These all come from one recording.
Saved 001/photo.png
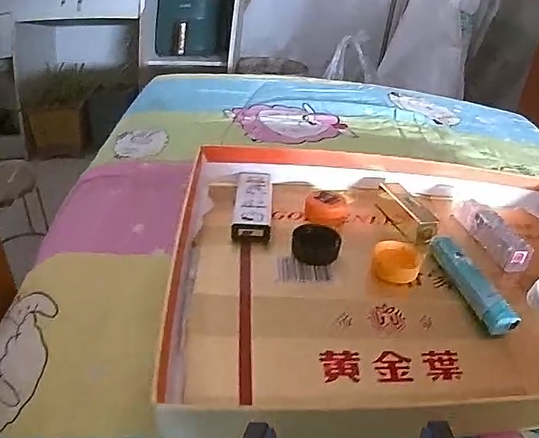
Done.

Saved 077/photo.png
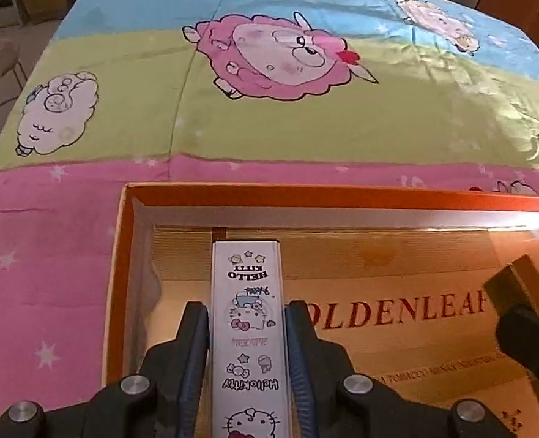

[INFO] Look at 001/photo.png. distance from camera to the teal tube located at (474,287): 26.5 cm
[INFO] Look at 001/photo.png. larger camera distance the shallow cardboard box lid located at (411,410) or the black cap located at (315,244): the black cap
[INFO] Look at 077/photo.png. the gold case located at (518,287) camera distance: 11.7 cm
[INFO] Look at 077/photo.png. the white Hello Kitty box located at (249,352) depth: 11.2 cm
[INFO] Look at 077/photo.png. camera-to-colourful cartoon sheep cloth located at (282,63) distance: 24.0 cm
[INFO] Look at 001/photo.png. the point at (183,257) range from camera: 26.7 cm
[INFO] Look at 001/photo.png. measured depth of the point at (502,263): 30.2 cm
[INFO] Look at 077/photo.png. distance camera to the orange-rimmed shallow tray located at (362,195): 15.4 cm
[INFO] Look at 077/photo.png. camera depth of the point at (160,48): 23.6 cm
